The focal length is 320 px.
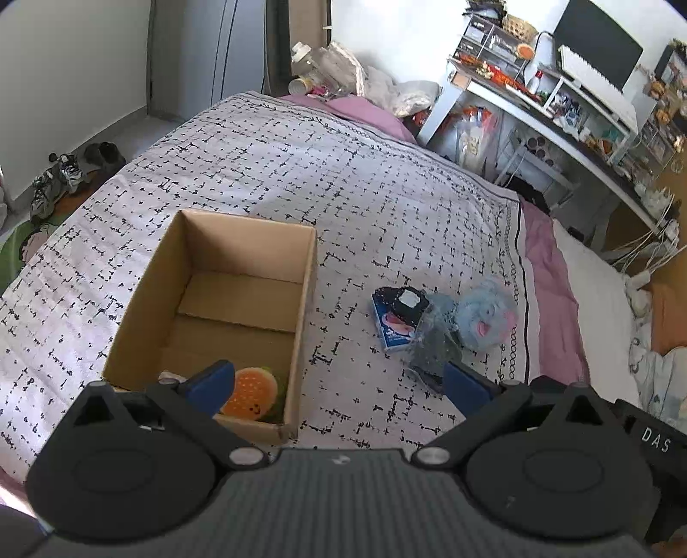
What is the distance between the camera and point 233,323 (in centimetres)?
33.1

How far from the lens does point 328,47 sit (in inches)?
28.63

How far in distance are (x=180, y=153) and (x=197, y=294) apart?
310 mm

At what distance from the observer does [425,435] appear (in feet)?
1.00

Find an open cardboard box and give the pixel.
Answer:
[309, 309]

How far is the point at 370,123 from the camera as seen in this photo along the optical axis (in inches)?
29.36

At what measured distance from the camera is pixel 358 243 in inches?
17.45

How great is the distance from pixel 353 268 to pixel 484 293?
17.2 cm

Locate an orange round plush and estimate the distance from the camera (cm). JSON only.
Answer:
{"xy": [251, 393], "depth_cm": 26.6}

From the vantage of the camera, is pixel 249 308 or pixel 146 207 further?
pixel 146 207

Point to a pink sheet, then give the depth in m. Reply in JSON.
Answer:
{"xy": [554, 274], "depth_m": 0.539}

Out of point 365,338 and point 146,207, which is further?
point 146,207

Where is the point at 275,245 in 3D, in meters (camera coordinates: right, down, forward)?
(-0.069, -0.043, 0.331)

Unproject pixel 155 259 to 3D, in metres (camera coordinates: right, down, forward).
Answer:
(-0.173, -0.026, 0.263)

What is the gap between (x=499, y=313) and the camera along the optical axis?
34.8cm

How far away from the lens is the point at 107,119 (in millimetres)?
1071

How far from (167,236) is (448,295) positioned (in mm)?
365

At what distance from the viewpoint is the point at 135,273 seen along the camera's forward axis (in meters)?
0.34

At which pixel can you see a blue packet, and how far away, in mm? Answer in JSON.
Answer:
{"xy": [386, 322], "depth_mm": 355}

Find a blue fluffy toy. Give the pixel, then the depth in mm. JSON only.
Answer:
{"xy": [485, 313], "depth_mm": 360}

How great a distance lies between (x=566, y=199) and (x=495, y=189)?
0.49 metres

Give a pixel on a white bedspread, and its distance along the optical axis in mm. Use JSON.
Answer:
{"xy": [343, 180], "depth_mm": 545}

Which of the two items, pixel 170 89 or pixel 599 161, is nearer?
pixel 599 161
